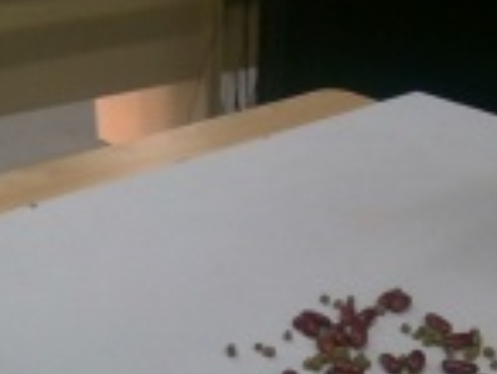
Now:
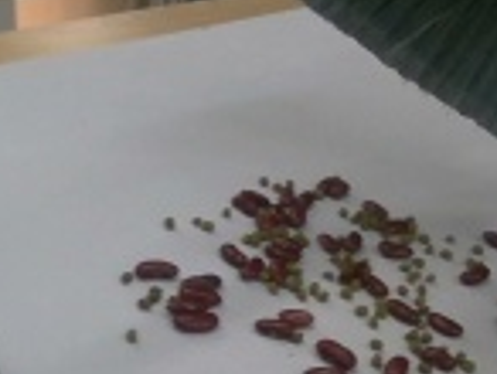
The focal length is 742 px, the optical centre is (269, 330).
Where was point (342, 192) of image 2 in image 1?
[403, 305]
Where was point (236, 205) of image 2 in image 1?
[297, 327]
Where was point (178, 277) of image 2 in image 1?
out of view
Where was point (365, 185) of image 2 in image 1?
[427, 295]
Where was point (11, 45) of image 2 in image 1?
[85, 168]
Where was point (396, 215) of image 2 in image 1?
[460, 328]
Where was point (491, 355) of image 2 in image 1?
out of view
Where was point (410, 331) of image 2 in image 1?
out of view
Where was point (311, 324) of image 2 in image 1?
out of view
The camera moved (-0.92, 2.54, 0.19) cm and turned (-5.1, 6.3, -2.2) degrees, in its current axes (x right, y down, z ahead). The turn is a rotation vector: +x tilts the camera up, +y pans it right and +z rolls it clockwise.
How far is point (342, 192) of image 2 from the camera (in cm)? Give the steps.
Same point in image 1: (403, 305)
Lens distortion: small
Corrected for the turn = (403, 305) rotated by (5.1, -6.3, 2.2) degrees = (323, 243)
Disparity in y = 243 - 192 = 51 px
Pixels from centre = 243 - 330 = -87 px
Depth = (focal length * move down - pixels from centre * move ahead) / disparity = (742 * 2.54 - (-87) * 0.19) / 51 = (1884.68 - (-16.53)) / 51 = 1901.21 / 51 = 37.3 cm
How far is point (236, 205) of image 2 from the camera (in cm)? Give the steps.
Same point in image 1: (297, 327)
Lens distortion: small
Corrected for the turn = (297, 327) rotated by (5.1, -6.3, 2.2) degrees = (217, 260)
Disparity in y = 260 - 205 = 55 px
Pixels from centre = 260 - 330 = -70 px
Depth = (focal length * move down - pixels from centre * move ahead) / disparity = (742 * 2.54 - (-70) * 0.19) / 55 = (1884.68 - (-13.3)) / 55 = 1897.98 / 55 = 34.5 cm
